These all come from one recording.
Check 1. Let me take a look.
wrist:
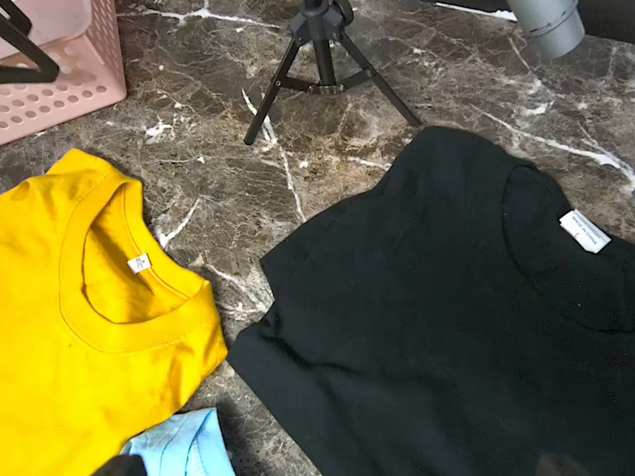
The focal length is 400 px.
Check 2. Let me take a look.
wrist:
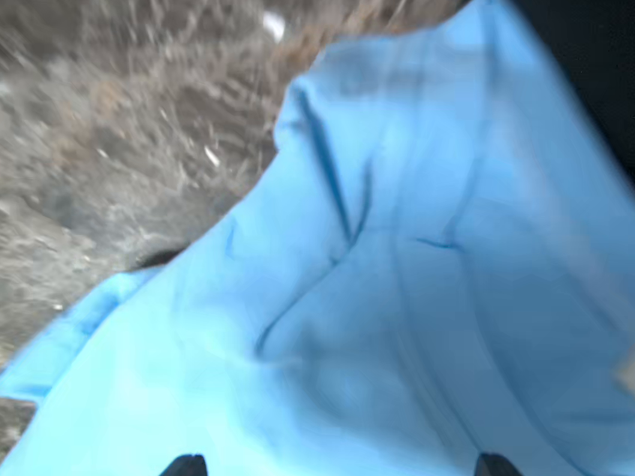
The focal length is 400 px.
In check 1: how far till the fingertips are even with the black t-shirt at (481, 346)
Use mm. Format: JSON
{"result_mm": 154}
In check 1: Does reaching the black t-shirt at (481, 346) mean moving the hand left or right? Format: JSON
{"result": "right"}
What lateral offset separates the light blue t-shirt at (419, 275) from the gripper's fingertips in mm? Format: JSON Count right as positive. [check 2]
{"right_mm": 25}
